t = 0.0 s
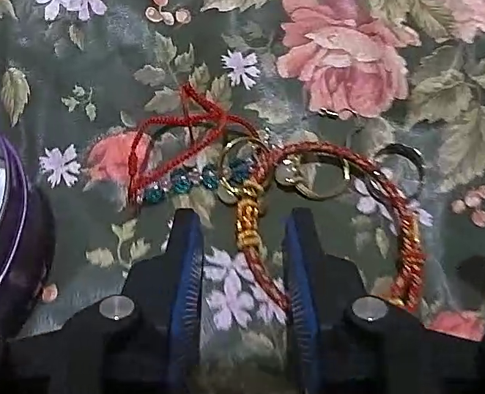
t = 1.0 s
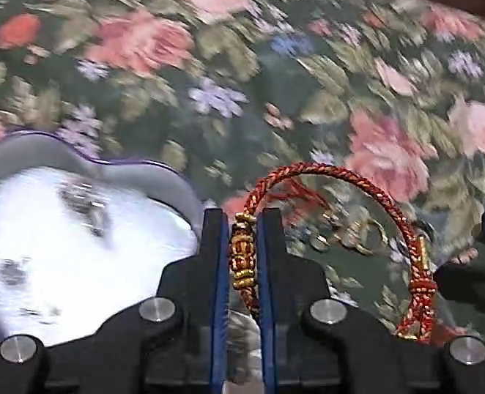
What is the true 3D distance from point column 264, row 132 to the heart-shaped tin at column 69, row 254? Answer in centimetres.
about 12.0 cm
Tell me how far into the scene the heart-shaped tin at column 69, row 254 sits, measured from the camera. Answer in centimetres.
about 16.8 cm
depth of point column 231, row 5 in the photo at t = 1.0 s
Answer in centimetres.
about 28.5 cm
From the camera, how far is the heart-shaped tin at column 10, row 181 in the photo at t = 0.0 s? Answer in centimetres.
about 10.4 cm
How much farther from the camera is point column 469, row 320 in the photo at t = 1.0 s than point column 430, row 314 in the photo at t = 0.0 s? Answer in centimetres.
7.2 cm
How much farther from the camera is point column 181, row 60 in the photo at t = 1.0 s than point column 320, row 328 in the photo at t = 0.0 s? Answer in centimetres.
16.1 cm
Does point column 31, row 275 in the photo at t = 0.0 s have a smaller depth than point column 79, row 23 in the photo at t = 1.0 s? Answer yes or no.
yes
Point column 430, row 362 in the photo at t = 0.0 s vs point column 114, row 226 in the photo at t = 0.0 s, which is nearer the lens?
point column 430, row 362 in the photo at t = 0.0 s
